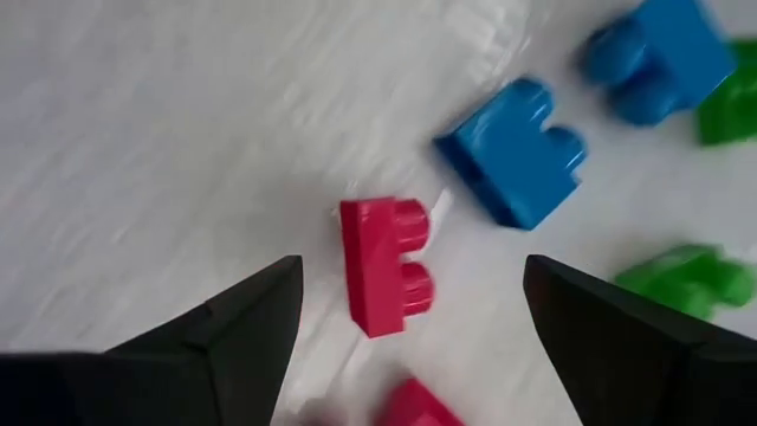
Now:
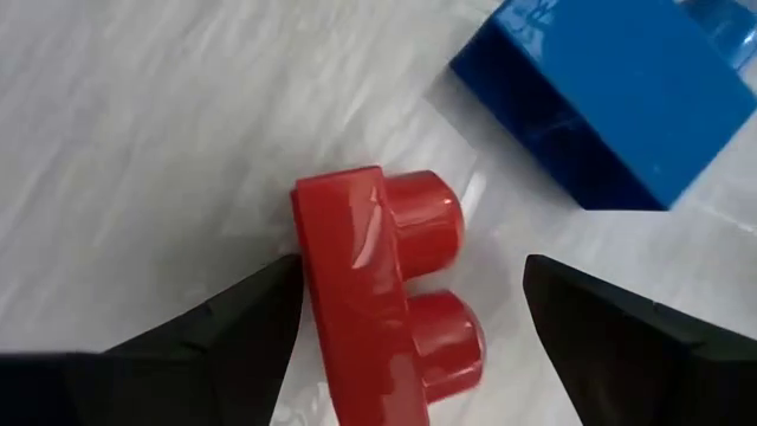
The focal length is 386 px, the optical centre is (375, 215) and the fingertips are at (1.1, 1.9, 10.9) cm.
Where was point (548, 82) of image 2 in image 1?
[479, 166]
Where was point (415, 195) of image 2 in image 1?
[407, 212]
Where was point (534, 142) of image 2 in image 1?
[475, 188]
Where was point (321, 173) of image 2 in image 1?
[354, 197]
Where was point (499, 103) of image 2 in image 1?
[459, 165]
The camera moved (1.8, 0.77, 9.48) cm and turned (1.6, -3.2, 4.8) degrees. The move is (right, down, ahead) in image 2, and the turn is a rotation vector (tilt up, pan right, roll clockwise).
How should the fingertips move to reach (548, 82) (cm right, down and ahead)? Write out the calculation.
In image 1: (479, 166)
Lens distortion: small
Corrected for the turn = (479, 166) rotated by (-1.6, 3.2, -4.8) degrees = (498, 167)
Parallax in y = 167 - 82 = 85 px
Pixels from centre = 167 - 215 = -48 px
Depth = (focal length · move down - pixels from centre · move ahead) / parallax = (386 · 0.77 - (-48) · 9.48) / 85 = (297.22 - (-455.04)) / 85 = 752.26 / 85 = 8.9 cm
Right of the camera = (x - centre x) · depth / focal length = (548 - 375) · 8.9 / 386 = 4.0 cm
Down from the camera = (y - centre y) · depth / focal length = (82 - 215) · 8.9 / 386 = -3.1 cm
Offset = (right, down, depth) - fingertips = (4.0, -3.1, 8.9) - (1.1, 1.9, 10.9) = (2.9, -5.0, -2.0) cm
Would closing now pinch that exact spot? no
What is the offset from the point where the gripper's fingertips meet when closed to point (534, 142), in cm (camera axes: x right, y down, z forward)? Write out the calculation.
In image 1: (475, 188)
Lens distortion: small
Corrected for the turn = (475, 188) rotated by (-1.6, 3.2, -4.8) degrees = (496, 189)
Parallax in y = 189 - 142 = 47 px
Pixels from centre = 189 - 215 = -26 px
Depth = (focal length · move down - pixels from centre · move ahead) / parallax = (386 · 0.77 - (-26) · 9.48) / 47 = (297.22 - (-246.48)) / 47 = 543.7 / 47 = 11.6 cm
Right of the camera = (x - centre x) · depth / focal length = (534 - 375) · 11.6 / 386 = 4.8 cm
Down from the camera = (y - centre y) · depth / focal length = (142 - 215) · 11.6 / 386 = -2.2 cm
Offset = (right, down, depth) - fingertips = (4.8, -2.2, 11.6) - (1.1, 1.9, 10.9) = (3.7, -4.1, 0.7) cm
Would closing now pinch that exact spot? no
